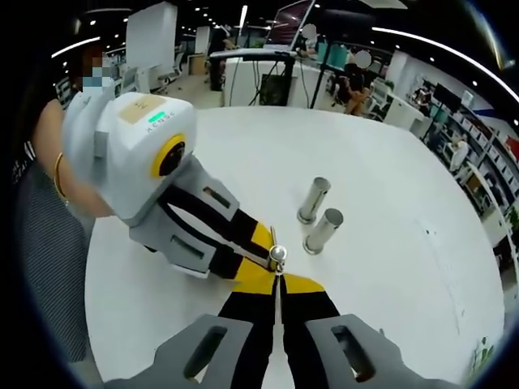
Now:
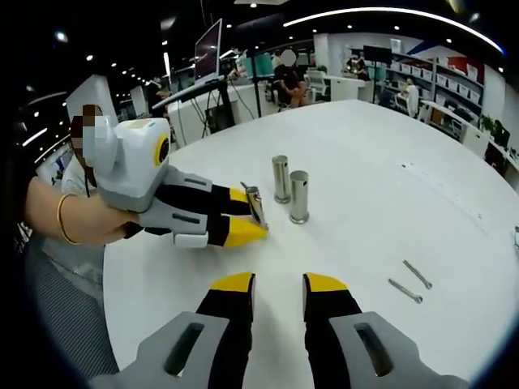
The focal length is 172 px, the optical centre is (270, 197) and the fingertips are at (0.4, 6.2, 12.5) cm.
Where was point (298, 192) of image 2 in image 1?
[324, 230]
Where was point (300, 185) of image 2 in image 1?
[330, 227]
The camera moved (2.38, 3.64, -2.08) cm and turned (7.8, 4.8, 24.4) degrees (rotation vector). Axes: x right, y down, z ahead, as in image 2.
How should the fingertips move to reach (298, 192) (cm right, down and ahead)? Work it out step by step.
In image 1: (324, 230)
Lens distortion: small
Without the rotation = (324, 230) rotated by (-7.8, -4.8, -24.4) degrees = (324, 230)
Shift in y = 230 − 192 = 38 px
Pixels from centre = 230 − 197 = 33 px
Depth = (focal length × move down − pixels from centre × move ahead) / shift = (172 × 3.64 − 33 × (-2.08)) / 38 = (626.08 − (-68.64)) / 38 = 694.72 / 38 = 18.3 cm
Right of the camera = (x − centre x) × depth / focal length = (298 − 270) × 18.3 / 172 = 3.0 cm
Down from the camera = (y − centre y) × depth / focal length = (192 − 197) × 18.3 / 172 = -0.5 cm
Offset = (right, down, depth) − fingertips = (3.0, -0.5, 18.3) − (0.4, 6.2, 12.5) = (2.6, -6.7, 5.8) cm
Would closing now pinch that exact spot? no
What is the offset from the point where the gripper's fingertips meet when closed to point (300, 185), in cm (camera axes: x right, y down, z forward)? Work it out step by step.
In image 1: (330, 227)
Lens distortion: small
Without the rotation = (330, 227) rotated by (-7.8, -4.8, -24.4) degrees = (328, 225)
Shift in y = 225 − 185 = 40 px
Pixels from centre = 225 − 197 = 28 px
Depth = (focal length × move down − pixels from centre × move ahead) / shift = (172 × 3.64 − 28 × (-2.08)) / 40 = (626.08 − (-58.24)) / 40 = 684.32 / 40 = 17.1 cm
Right of the camera = (x − centre x) × depth / focal length = (300 − 270) × 17.1 / 172 = 3.0 cm
Down from the camera = (y − centre y) × depth / focal length = (185 − 197) × 17.1 / 172 = -1.2 cm
Offset = (right, down, depth) − fingertips = (3.0, -1.2, 17.1) − (0.4, 6.2, 12.5) = (2.6, -7.4, 4.6) cm
Would closing now pinch that exact spot? no
